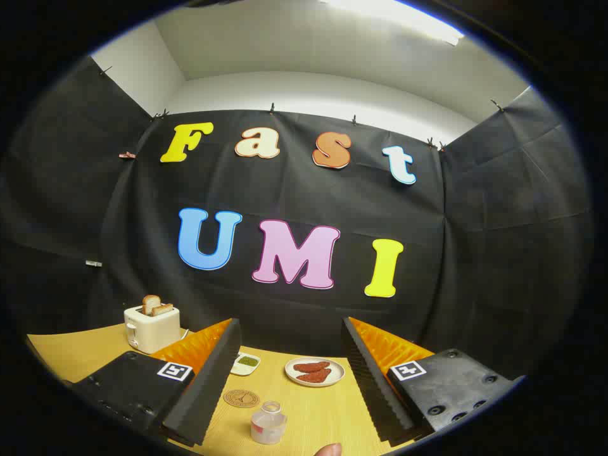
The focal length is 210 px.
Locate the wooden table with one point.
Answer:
(315, 411)

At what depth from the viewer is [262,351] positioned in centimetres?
63.2

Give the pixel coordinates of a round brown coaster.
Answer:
(241,398)

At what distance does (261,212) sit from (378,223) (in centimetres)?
52.1

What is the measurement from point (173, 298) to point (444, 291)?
1303 mm

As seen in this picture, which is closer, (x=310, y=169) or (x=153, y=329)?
(x=153, y=329)

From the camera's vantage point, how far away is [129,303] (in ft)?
2.410

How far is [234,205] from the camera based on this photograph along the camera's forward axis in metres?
0.874

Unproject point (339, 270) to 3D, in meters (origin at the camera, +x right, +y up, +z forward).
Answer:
(0.149, -0.199, 0.835)

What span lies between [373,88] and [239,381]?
2.090 meters

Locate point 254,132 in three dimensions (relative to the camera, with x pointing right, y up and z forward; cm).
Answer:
(-25.8, 59.0, 97.5)

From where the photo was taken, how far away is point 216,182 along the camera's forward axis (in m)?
0.897

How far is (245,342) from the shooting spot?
2.428ft

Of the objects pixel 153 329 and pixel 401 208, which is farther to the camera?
pixel 401 208

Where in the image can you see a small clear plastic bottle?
(268, 423)

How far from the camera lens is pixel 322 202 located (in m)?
0.899

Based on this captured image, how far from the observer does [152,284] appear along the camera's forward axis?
77.2 centimetres

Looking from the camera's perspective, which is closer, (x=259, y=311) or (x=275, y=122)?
(x=259, y=311)

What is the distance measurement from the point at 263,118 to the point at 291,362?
1.324 meters

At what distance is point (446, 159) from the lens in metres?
1.011
